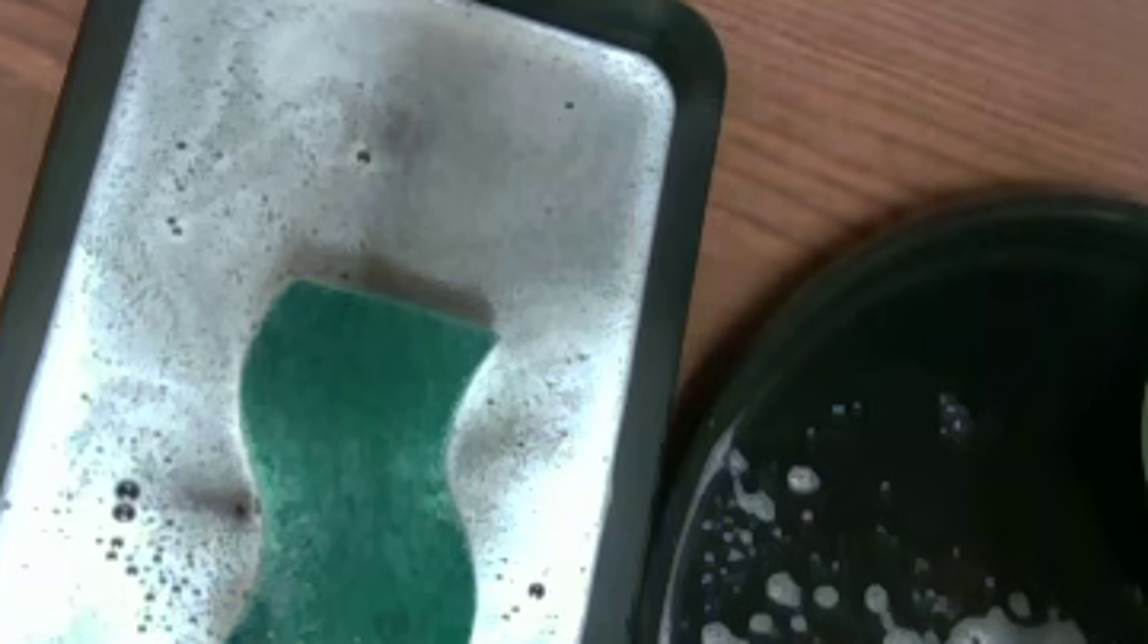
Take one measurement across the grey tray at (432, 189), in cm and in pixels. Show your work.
Real size: about 19.6 cm
Edges: (2, 312), (662, 423)
Size in pixels = sqrt((662 - 2)^2 + (423 - 312)^2) = 669 px
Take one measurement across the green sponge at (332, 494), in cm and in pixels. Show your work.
Real size: about 5.4 cm
Edges: (261, 489), (455, 503)
Size in pixels = sqrt((455 - 261)^2 + (503 - 489)^2) = 195 px
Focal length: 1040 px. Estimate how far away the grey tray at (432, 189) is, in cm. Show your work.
Depth = focal length * real size / size in pixels = 1040 * 19.6 / 669 = 30.5 cm
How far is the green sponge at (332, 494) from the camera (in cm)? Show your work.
Depth = focal length * real size / size in pixels = 1040 * 5.4 / 195 = 28.8 cm
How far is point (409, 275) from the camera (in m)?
0.326
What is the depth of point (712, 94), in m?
0.345
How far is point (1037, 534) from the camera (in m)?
0.369
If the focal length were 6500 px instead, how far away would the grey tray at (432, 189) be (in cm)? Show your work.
Depth = focal length * real size / size in pixels = 6500 * 19.6 / 669 = 190.4 cm
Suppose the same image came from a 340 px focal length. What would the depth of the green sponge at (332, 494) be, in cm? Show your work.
Depth = focal length * real size / size in pixels = 340 * 5.4 / 195 = 9.4 cm
